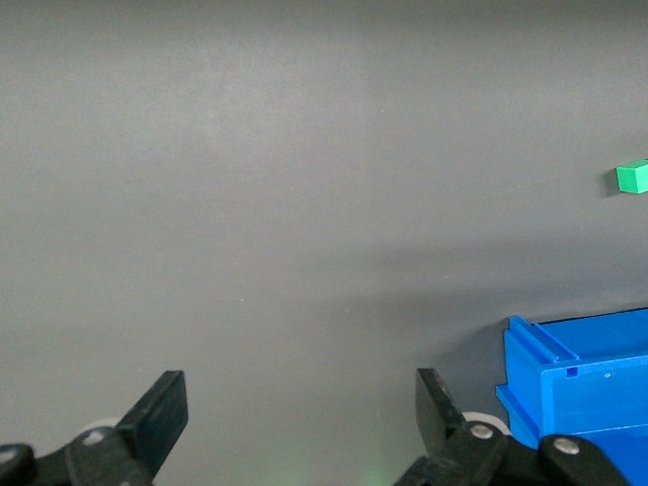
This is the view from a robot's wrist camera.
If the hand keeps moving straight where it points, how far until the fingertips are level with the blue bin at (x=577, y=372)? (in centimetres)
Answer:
28.2 centimeters.
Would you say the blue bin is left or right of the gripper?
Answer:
Right.
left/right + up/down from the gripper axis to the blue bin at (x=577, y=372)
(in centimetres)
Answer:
Right: 30.3 centimeters and down: 10.9 centimeters.
